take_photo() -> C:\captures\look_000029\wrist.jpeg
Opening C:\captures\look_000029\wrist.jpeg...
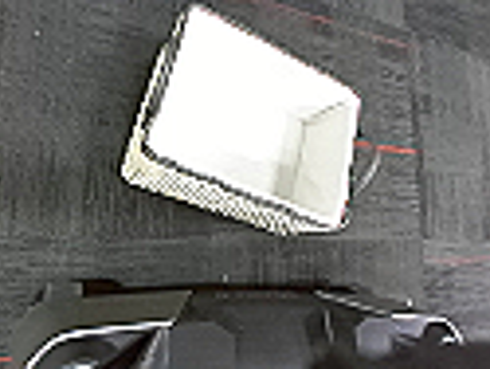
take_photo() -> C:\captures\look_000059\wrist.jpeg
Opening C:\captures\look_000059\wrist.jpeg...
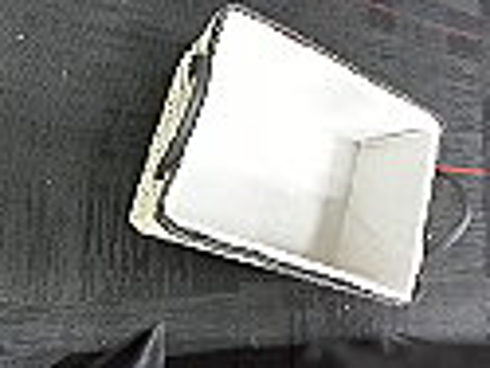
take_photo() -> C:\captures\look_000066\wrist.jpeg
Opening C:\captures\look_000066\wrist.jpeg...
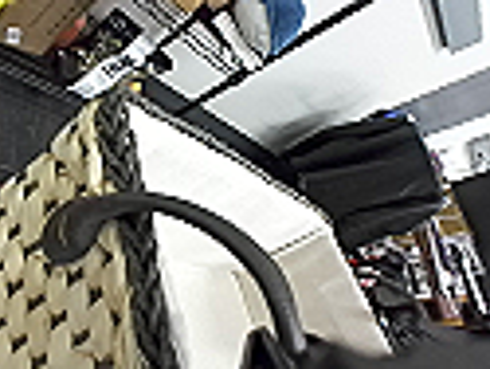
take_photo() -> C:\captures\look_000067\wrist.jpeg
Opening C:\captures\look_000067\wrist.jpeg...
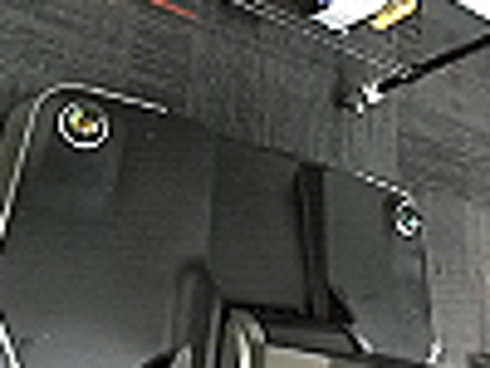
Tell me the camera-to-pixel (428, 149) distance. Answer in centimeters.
The depth is 125.8 cm.
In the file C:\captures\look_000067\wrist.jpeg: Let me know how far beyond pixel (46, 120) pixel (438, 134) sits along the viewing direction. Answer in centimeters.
Something like 82.0 cm.
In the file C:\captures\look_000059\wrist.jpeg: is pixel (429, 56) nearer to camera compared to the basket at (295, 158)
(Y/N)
N
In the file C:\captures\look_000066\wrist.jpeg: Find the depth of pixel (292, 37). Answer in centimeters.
Approximately 84.7 cm.
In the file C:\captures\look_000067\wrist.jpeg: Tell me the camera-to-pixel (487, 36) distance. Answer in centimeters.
Looks like 82.1 cm.
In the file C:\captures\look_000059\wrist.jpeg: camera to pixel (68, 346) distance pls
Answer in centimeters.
It's roughly 45.5 cm from the lens.
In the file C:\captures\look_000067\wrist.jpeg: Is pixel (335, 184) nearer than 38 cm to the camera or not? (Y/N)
N
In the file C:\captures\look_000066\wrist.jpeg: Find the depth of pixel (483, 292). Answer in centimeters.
Close to 249.9 cm.
